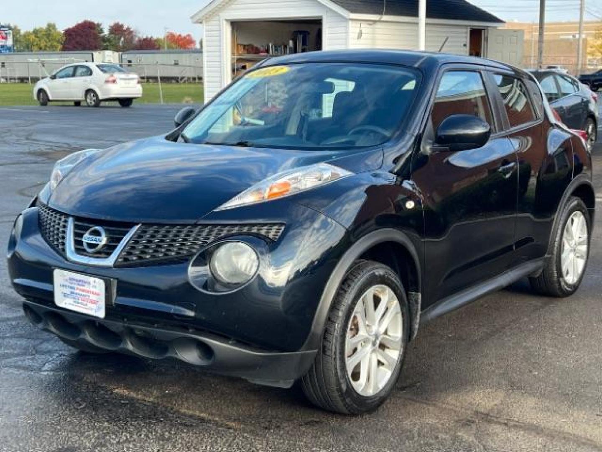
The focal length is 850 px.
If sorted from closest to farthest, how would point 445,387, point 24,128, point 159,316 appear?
point 159,316, point 445,387, point 24,128

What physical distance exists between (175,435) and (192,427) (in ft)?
0.37

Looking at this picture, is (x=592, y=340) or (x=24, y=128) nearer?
(x=592, y=340)

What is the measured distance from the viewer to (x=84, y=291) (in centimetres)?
374

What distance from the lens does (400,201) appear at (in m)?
4.18

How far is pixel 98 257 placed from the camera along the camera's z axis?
3.74 m

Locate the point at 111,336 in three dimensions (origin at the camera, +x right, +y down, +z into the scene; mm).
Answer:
(-854, 497, 3816)

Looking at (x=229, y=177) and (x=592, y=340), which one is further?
(x=592, y=340)

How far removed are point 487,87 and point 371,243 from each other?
6.33ft

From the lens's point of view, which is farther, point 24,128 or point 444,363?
point 24,128

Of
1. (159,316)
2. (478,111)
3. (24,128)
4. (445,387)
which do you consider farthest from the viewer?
(24,128)

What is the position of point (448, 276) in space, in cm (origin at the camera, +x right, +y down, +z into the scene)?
(81, 28, 464)

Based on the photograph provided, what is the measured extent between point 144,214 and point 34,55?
73378 millimetres

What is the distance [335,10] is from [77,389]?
18.3 m

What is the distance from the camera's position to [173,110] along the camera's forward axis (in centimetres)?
3091

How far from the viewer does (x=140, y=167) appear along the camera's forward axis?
4.21 meters

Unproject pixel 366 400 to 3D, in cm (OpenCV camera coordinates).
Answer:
(30, 82, 396)

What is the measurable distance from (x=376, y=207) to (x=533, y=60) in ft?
209

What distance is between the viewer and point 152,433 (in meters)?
3.76

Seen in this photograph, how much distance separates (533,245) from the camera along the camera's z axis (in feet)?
18.3

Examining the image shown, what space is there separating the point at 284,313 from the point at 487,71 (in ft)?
8.62

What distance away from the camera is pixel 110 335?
150 inches

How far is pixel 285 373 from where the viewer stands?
3.65 meters
